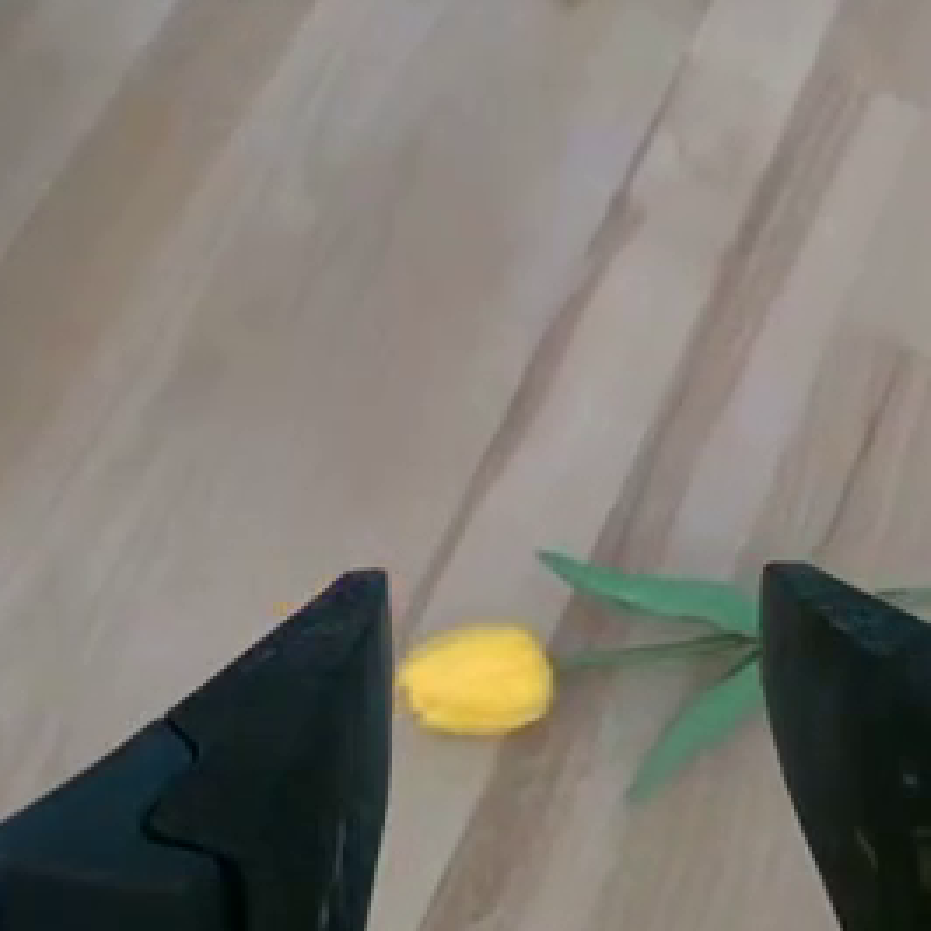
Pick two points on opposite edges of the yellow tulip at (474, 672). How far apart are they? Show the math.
Real size: about 3.1 cm
Edge pixels: (474, 628), (474, 733)
Size in pixels = 733 - 628 = 105 px
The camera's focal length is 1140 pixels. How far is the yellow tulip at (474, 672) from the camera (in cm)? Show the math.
Depth = focal length * real size / size in pixels = 1140 * 3.1 / 105 = 33.7 cm
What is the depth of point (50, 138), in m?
0.423
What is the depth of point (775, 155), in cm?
44.2
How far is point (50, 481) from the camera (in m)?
0.382
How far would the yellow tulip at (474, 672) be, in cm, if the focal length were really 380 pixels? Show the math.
Depth = focal length * real size / size in pixels = 380 * 3.1 / 105 = 11.2 cm
